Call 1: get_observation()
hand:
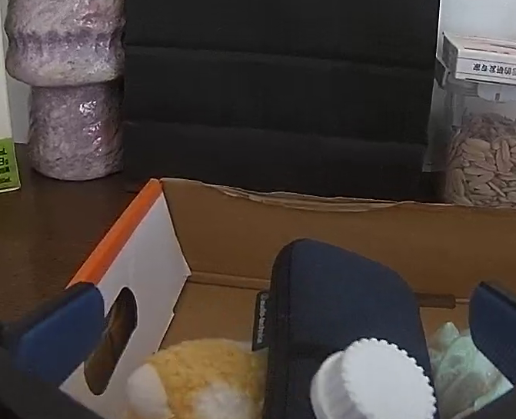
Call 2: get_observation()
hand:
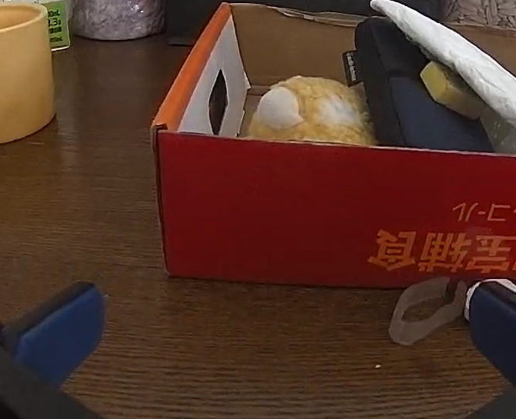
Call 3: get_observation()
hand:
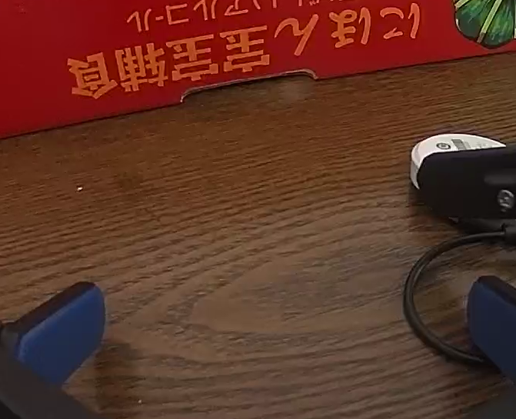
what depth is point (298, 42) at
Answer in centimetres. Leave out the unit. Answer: 23.6
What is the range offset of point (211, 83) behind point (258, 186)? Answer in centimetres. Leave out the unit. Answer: 3.8
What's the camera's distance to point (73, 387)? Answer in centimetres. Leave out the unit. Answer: 15.1
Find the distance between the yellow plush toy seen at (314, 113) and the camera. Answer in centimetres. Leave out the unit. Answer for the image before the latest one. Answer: 26.1
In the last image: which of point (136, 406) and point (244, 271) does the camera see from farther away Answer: point (244, 271)
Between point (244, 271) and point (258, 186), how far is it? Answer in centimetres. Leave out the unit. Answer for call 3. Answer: 3.9
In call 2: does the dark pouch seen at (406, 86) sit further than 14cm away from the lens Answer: yes
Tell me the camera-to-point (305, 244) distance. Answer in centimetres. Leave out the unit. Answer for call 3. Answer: 18.3
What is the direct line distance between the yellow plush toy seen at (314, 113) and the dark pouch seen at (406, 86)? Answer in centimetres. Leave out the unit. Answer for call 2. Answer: 4.6
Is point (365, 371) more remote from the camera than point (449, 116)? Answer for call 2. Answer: no
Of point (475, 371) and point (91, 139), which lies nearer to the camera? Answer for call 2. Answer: point (475, 371)
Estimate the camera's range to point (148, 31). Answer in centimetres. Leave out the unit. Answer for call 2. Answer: 57.2
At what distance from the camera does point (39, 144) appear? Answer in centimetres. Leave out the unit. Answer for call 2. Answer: 35.8
